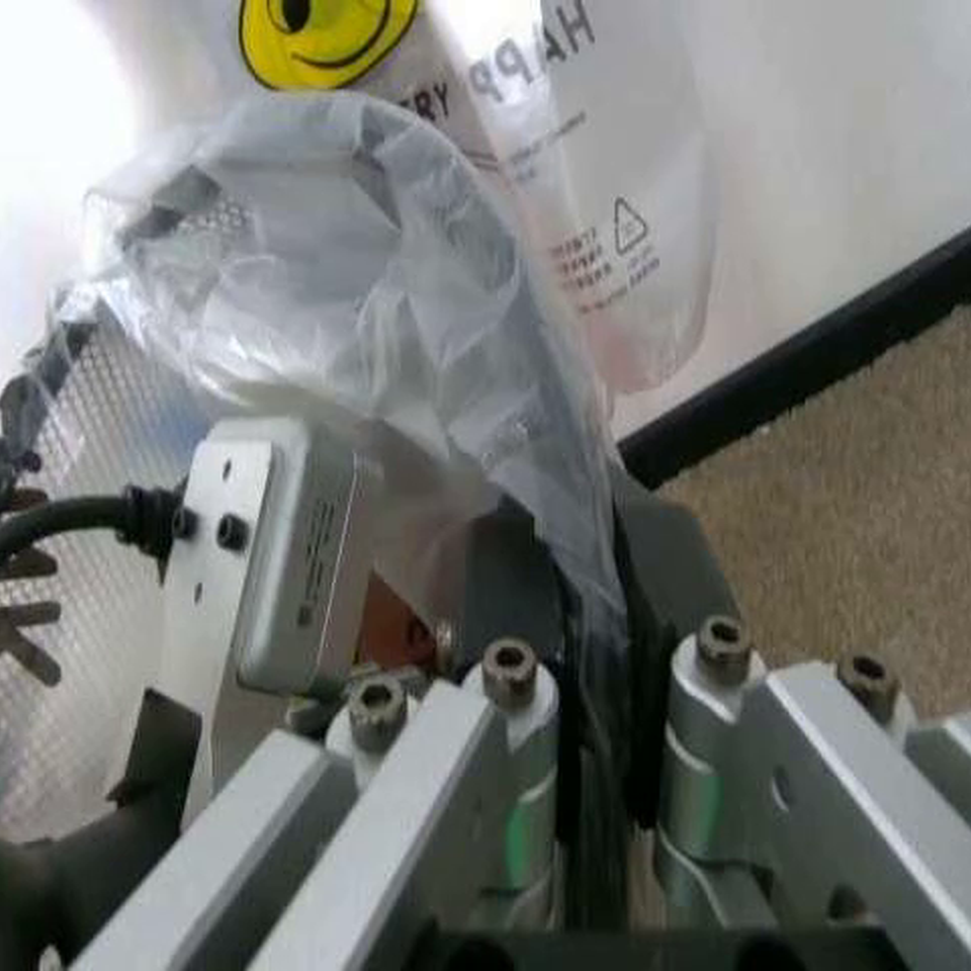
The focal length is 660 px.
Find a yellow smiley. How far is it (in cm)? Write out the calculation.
Position in the image: (298, 41)
Opposite edges: (241, 44), (393, 44)
Size in the image = 393 − 241 = 152 px
Actual size ≈ 8.0 cm
Depth = focal length × actual size ÷ size in the image = 660 × 8.0 ÷ 152 = 34.7 cm
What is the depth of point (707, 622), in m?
0.092
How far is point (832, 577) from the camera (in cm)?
44.6
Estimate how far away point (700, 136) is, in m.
0.289
